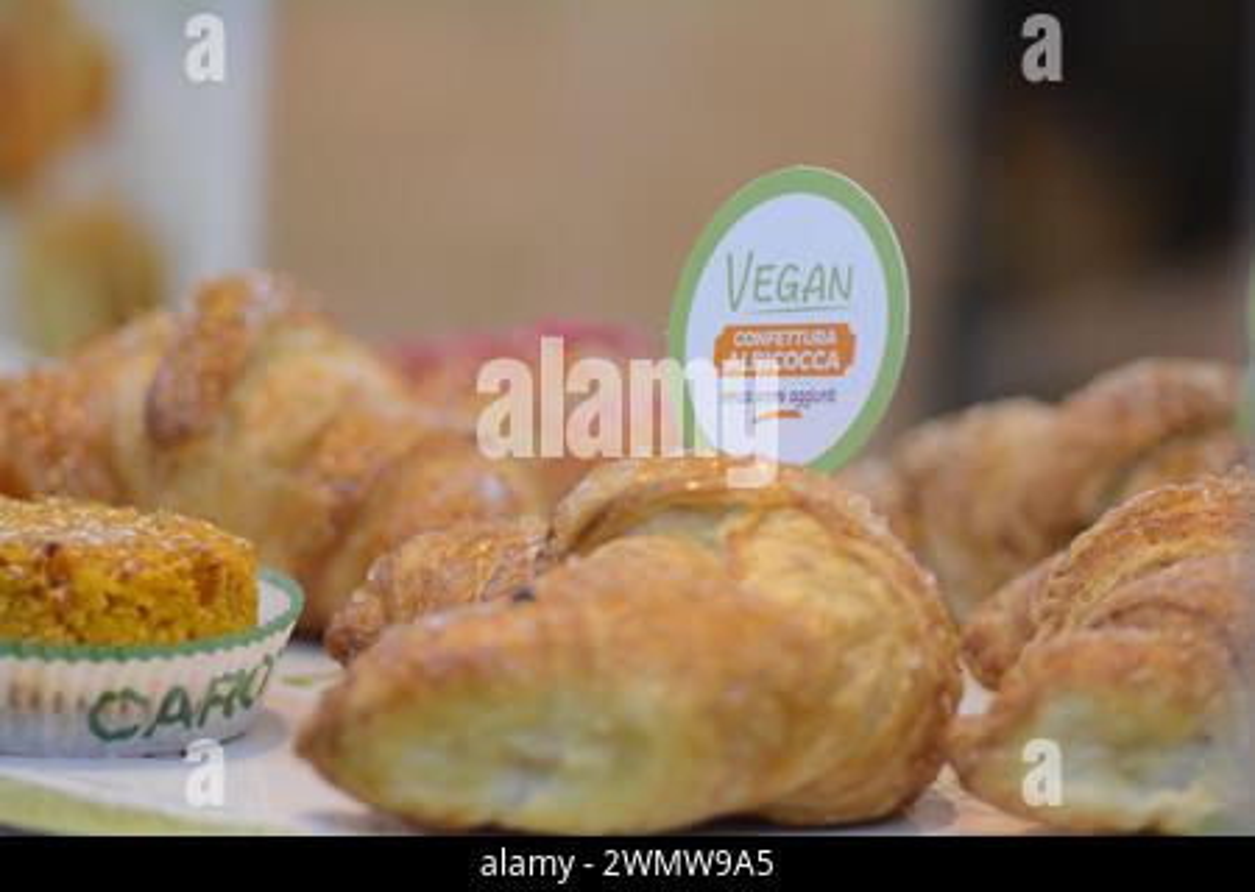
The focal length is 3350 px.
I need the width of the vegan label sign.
About 0.048 metres
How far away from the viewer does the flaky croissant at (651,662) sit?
About 0.622 metres
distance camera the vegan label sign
About 0.685 metres
